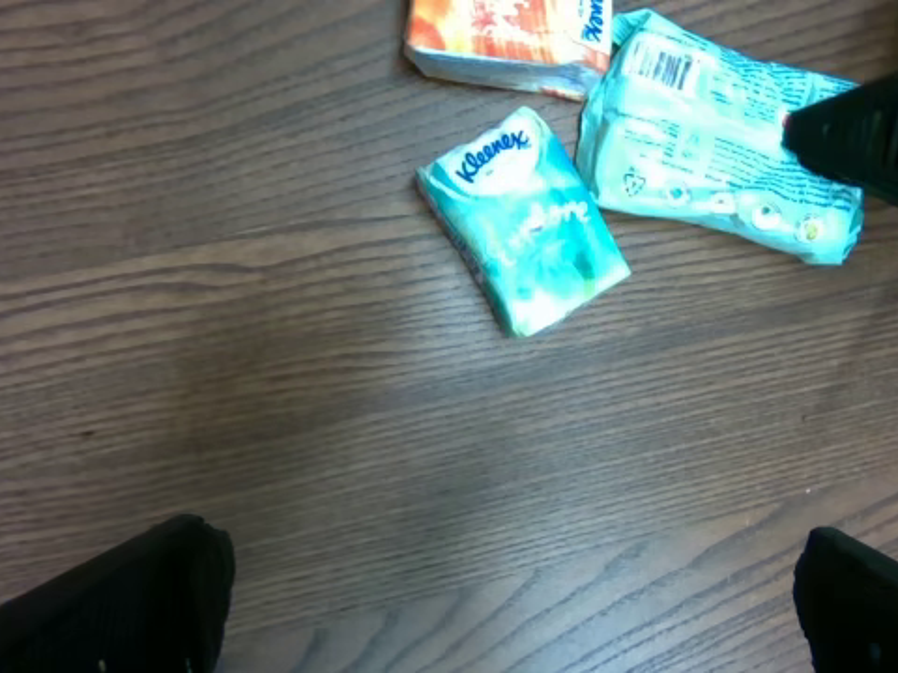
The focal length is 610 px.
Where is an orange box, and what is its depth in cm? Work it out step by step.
Pixel: (528, 45)
Opposite edges: (406, 50), (610, 50)
Size in pixels = 610 - 406 = 204 px
Actual size ≈ 7.5 cm
Depth = focal length * actual size / size in pixels = 610 * 7.5 / 204 = 22.4 cm
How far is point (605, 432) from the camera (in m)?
0.263
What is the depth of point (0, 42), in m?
0.218
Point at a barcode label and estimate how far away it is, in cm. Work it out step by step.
Pixel: (661, 64)
Opposite edges: (631, 52), (695, 74)
Size in pixels = sqrt((695 - 631)^2 + (74 - 52)^2) = 68 px
Actual size ≈ 2.6 cm
Depth = focal length * actual size / size in pixels = 610 * 2.6 / 68 = 23.3 cm
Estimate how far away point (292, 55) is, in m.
0.234
